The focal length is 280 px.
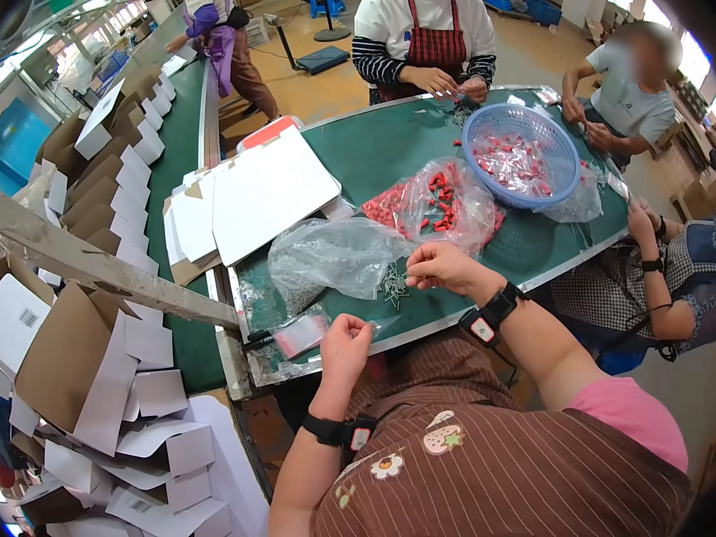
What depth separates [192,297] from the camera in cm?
39.6

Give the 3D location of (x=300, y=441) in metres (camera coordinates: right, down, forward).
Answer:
(-0.075, 0.234, 0.314)

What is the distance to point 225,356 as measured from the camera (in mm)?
495

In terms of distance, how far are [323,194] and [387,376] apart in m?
0.399

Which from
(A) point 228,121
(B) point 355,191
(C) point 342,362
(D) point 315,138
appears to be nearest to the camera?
(C) point 342,362

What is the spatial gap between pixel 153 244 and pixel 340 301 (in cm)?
55.3

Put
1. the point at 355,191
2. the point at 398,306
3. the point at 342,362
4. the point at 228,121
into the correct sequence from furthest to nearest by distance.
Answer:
the point at 228,121 > the point at 355,191 > the point at 398,306 > the point at 342,362

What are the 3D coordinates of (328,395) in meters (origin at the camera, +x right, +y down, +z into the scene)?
(-0.039, 0.172, 0.345)

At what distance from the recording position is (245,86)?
4.430 ft

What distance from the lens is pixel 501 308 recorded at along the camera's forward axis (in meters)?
0.364

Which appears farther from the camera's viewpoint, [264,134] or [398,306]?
[264,134]

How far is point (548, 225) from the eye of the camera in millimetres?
535

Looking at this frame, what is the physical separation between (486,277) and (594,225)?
485 millimetres

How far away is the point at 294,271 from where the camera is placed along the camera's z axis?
50.3 centimetres

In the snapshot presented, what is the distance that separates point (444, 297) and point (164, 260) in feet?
2.199

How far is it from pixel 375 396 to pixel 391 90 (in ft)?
3.011

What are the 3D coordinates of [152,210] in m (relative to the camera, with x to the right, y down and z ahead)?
(-0.616, -0.182, 0.646)

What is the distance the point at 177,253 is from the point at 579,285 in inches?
46.95

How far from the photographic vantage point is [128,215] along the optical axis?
21.21 inches

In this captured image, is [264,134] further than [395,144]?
Yes

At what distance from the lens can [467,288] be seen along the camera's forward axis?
16.03 inches

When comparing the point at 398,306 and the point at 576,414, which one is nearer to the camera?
the point at 576,414

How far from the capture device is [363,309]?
0.517 metres
